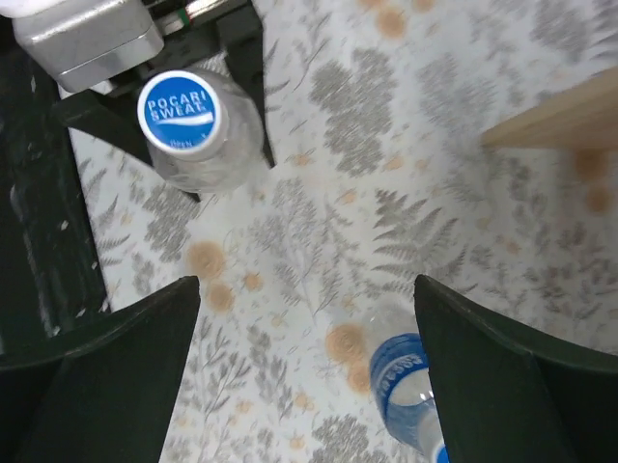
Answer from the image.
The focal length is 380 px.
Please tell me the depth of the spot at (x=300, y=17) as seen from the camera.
383 mm
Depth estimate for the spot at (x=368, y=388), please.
401 mm
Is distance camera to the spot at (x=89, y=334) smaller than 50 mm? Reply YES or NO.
NO
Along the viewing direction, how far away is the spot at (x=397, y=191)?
391 mm
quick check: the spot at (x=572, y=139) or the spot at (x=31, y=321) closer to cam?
the spot at (x=572, y=139)
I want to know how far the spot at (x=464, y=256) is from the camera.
394 mm
